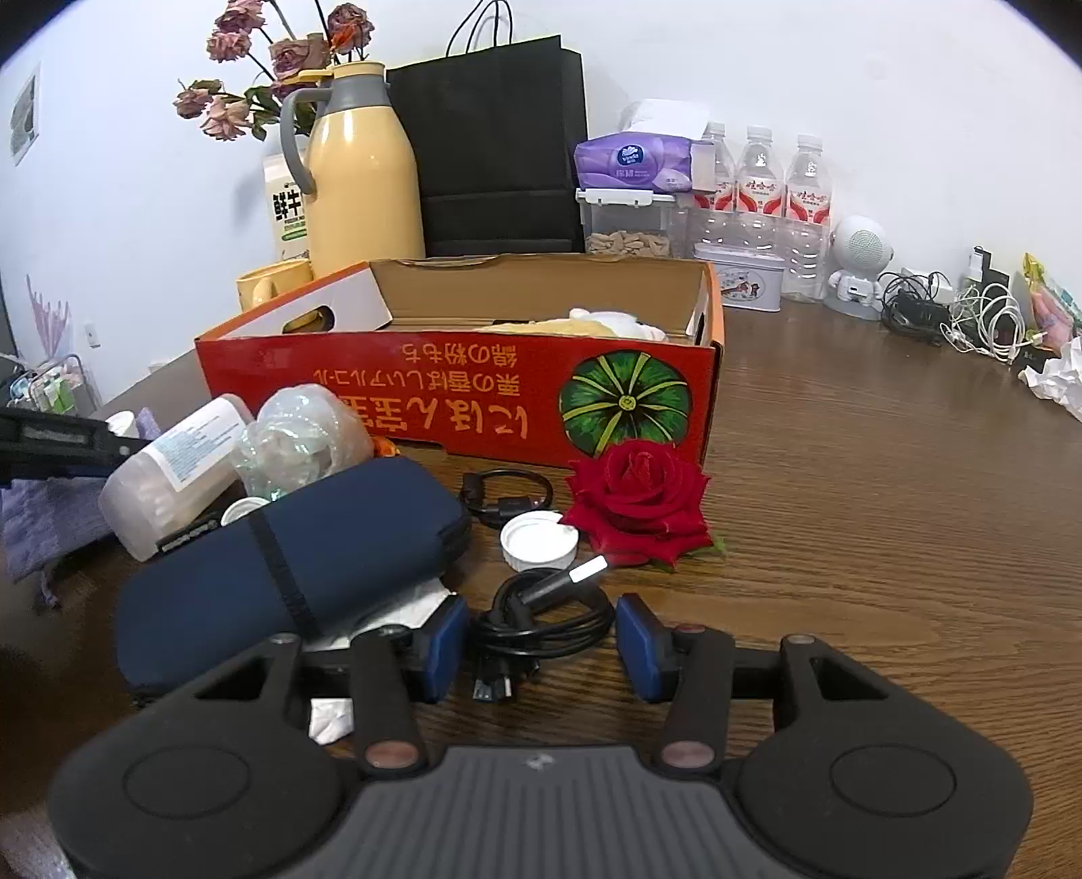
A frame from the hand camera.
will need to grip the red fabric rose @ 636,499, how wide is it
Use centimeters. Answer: 5.0 cm
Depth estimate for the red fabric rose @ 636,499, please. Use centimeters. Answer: 18.1 cm
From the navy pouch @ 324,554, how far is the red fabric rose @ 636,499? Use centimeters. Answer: 11.0 cm
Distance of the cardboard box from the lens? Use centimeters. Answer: 22.8 cm
